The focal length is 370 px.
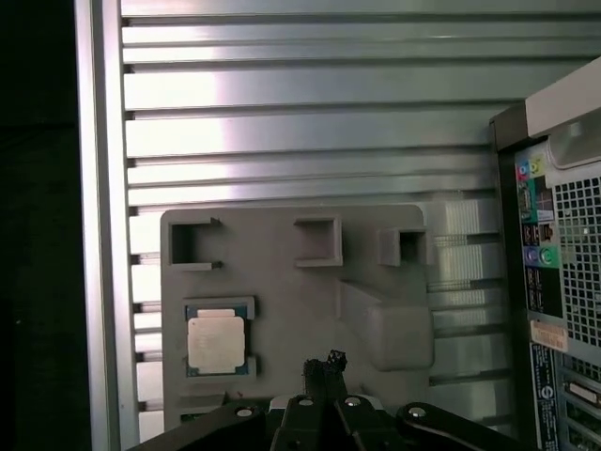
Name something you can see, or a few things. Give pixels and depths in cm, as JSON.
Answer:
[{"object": "seated cpu", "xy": [217, 341], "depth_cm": 28.4}]

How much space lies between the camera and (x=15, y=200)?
1.069 meters

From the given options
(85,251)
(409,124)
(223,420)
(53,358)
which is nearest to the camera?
(223,420)

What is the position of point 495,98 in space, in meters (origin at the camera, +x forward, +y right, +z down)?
(0.329, 0.175, -0.118)

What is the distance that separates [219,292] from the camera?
302 millimetres

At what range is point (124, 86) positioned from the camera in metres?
0.308

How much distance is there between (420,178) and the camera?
32.3 centimetres

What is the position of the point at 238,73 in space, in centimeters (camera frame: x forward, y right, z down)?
(31.4, -5.1, -13.3)

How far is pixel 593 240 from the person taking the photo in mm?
240

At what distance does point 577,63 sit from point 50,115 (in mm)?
1228

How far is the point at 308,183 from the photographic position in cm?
31.6

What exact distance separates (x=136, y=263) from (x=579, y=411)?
36.8 centimetres

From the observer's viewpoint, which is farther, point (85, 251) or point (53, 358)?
point (53, 358)

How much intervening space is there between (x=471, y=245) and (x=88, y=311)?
0.326 meters

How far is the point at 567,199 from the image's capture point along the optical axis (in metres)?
0.259

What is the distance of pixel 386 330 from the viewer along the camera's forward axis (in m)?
0.169

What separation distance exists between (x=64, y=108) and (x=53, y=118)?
0.044 meters

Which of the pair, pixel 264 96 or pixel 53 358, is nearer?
pixel 264 96
